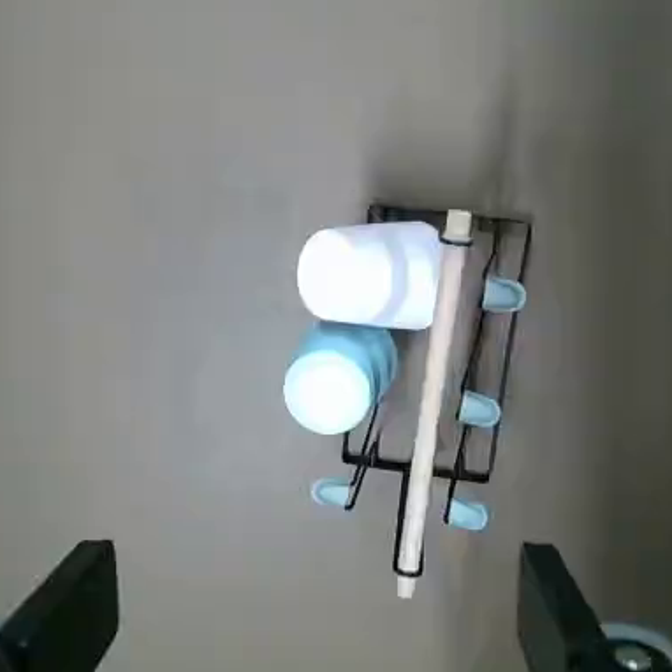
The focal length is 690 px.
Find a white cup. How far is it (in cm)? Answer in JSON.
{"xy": [368, 275], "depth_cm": 42.4}
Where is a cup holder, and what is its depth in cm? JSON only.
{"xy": [428, 391], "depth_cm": 41.6}
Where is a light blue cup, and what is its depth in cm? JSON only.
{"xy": [338, 379], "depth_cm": 42.8}
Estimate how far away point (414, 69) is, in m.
0.536
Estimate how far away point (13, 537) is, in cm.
66.1
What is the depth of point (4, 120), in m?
0.573
